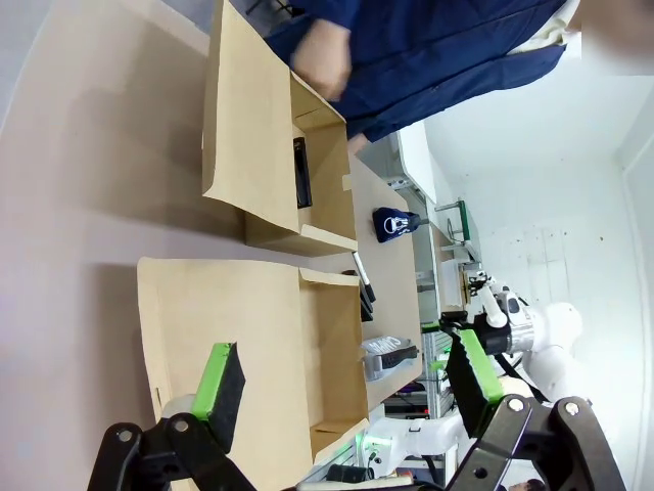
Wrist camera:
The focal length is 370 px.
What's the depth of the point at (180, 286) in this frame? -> 299 millimeters
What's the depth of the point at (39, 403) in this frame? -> 216 millimeters
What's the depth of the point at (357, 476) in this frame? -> 807 millimeters
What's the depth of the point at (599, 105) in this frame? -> 2231 millimeters
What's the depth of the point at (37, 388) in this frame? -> 218 millimeters
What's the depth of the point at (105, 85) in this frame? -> 309 millimeters
